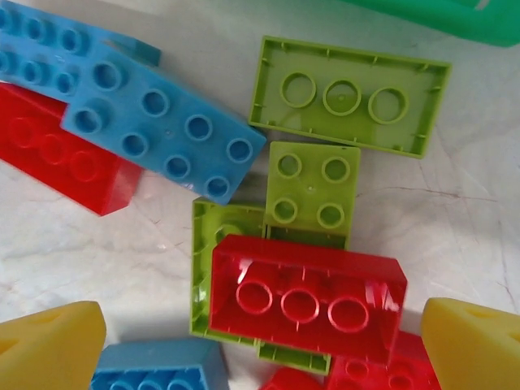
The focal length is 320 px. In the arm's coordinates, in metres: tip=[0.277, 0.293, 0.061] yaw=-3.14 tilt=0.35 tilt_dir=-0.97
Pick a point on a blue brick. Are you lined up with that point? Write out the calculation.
Blue brick: at (163, 130)
Spot straight below the gripper: (270, 290)
Error right in the picture ≈ -0.038 m
Error up in the picture ≈ 0.054 m
Picture right, in the arm's axes = (cos(yaw), sin(yaw)) = (cos(-3.14), sin(-3.14)) = (-1.000, -0.002)
Picture up, in the arm's axes = (-sin(yaw), cos(yaw)) = (0.002, -1.000)
Move = error right × picture right + error up × picture up = -0.038 × (-1.000, -0.002) + 0.054 × (0.002, -1.000) = (0.038, -0.054) m
Target = tip + move = (0.277, 0.293) + (0.038, -0.054) = (0.315, 0.239) m
Distance to move = √(0.038² + (-0.054)²) = 0.066 m
Lined up (within 0.02 m)? 0.066 ≥ 0.02, so no
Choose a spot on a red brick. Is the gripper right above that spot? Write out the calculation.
Red brick: at (308, 297)
Spot straight below the gripper: (270, 290)
Error right in the picture ≈ 0.013 m
Error up in the picture ≈ -0.003 m
Picture right, in the arm's axes = (cos(yaw), sin(yaw)) = (cos(-3.14), sin(-3.14)) = (-1.000, -0.002)
Picture up, in the arm's axes = (-sin(yaw), cos(yaw)) = (0.002, -1.000)
Move = error right × picture right + error up × picture up = 0.013 × (-1.000, -0.002) + (-0.003) × (0.002, -1.000) = (-0.013, 0.003) m
Target = tip + move = (0.277, 0.293) + (-0.013, 0.003) = (0.264, 0.296) m
Distance to move = √((-0.013)² + 0.003²) = 0.013 m
Lined up (within 0.02 m)? 0.013 < 0.02, so yes
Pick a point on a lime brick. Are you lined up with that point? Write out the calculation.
Lime brick: at (203, 277)
Spot straight below the gripper: (270, 290)
Error right in the picture ≈ -0.036 m
Error up in the picture ≈ -0.011 m (measured in the arm's xy plane; from this camera angle, the point appears above the landing spot)
Picture right, in the arm's axes = (cos(yaw), sin(yaw)) = (cos(-3.14), sin(-3.14)) = (-1.000, -0.002)
Picture up, in the arm's axes = (-sin(yaw), cos(yaw)) = (0.002, -1.000)
Move = error right × picture right + error up × picture up = -0.036 × (-1.000, -0.002) + (-0.011) × (0.002, -1.000) = (0.036, 0.011) m
Target = tip + move = (0.277, 0.293) + (0.036, 0.011) = (0.313, 0.304) m
Distance to move = √(0.036² + 0.011²) = 0.038 m
Lined up (within 0.02 m)? 0.038 ≥ 0.02, so no
